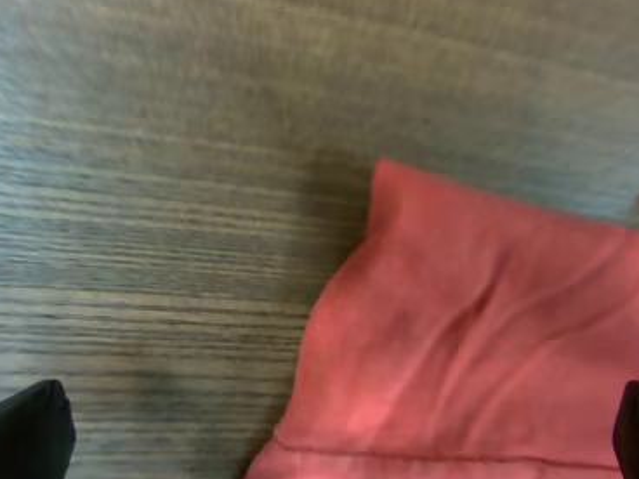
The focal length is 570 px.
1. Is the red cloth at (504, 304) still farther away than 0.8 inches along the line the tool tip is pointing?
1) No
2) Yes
2) Yes
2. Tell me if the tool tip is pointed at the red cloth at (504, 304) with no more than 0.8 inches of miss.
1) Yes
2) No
2) No
